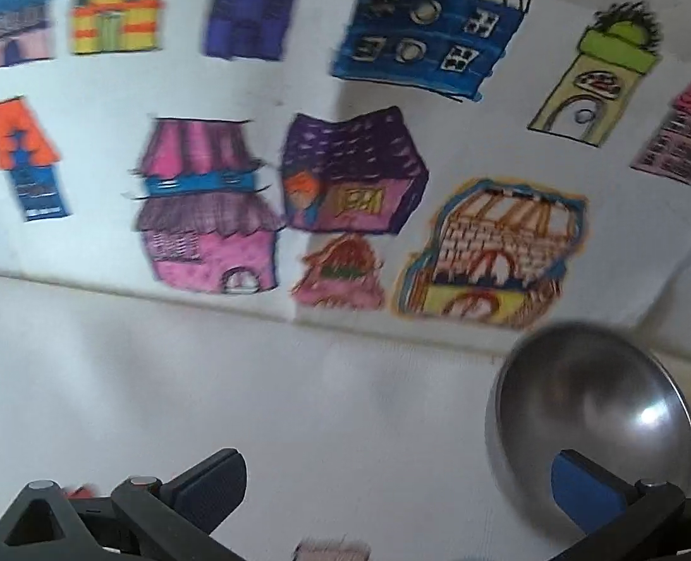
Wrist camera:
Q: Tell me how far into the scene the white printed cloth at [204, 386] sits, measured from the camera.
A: The range from the camera to the white printed cloth at [204, 386] is 23.5 cm.
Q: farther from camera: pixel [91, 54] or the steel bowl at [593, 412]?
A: Measured from the camera, the farther of pixel [91, 54] and the steel bowl at [593, 412] is the steel bowl at [593, 412].
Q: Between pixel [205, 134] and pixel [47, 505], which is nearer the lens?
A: Comparing how far pixel [47, 505] and pixel [205, 134] are from the camera, the nearer is pixel [47, 505].
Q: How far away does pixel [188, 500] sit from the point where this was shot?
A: As far as I can tell, pixel [188, 500] is 9.7 cm from the camera.
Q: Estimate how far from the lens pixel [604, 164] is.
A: The z-distance from the camera to pixel [604, 164] is 17.4 cm.
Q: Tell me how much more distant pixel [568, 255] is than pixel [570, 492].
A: How much farther pixel [568, 255] is than pixel [570, 492] from the camera: 10.4 cm.
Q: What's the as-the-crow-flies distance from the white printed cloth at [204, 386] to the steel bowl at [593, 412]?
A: The actual distance between the white printed cloth at [204, 386] and the steel bowl at [593, 412] is close to 20.4 cm.
